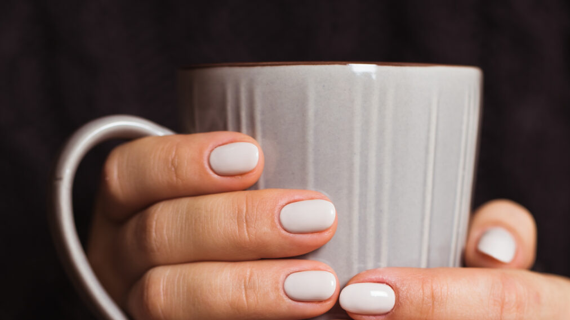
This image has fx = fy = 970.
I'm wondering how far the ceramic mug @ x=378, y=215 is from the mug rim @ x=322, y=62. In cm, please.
4.4
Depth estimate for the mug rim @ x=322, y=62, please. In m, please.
0.254
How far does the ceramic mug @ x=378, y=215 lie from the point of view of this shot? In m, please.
0.266
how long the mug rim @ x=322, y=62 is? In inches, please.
3.3
